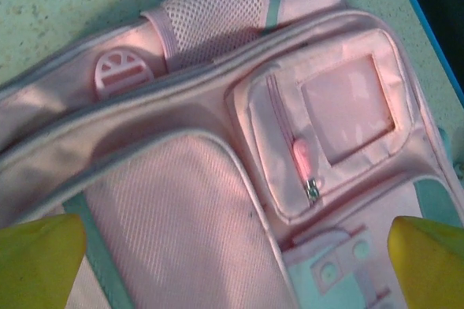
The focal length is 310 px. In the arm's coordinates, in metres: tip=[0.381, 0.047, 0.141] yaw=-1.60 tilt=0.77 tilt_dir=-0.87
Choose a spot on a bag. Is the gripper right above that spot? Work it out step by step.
Bag: at (239, 139)
Going straight down, the gripper lands at: (148, 188)
Error right in the image ≈ 0.056 m
Error up in the image ≈ 0.023 m
Image right, in the arm's axes = (cos(yaw), sin(yaw)) = (cos(-1.60), sin(-1.60)) = (-0.029, -1.000)
Image up, in the arm's axes = (-sin(yaw), cos(yaw)) = (1.000, -0.029)
Move = error right × image right + error up × image up = 0.056 × (-0.029, -1.000) + 0.023 × (1.000, -0.029) = (0.021, -0.057) m
Goal = tip + move = (0.381, 0.047) + (0.021, -0.057) = (0.402, -0.010) m
Length of the move = √(0.021² + (-0.057)²) = 0.061 m
Lined up (within 0.02 m)? 0.061 ≥ 0.02, so no
